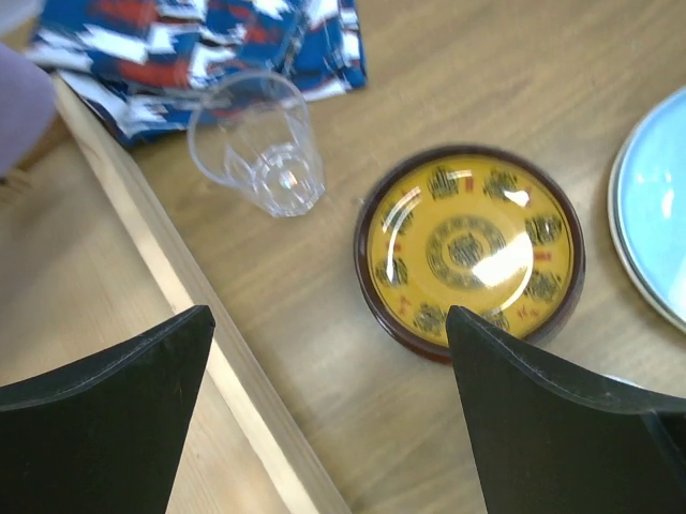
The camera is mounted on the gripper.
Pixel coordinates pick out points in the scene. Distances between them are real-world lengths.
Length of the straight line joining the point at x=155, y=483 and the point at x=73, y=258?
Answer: roughly 0.342 m
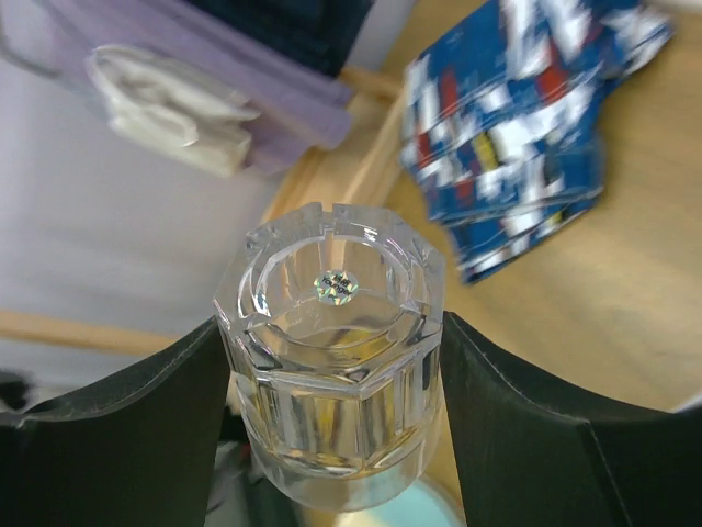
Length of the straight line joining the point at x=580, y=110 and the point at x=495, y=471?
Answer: roughly 0.371 m
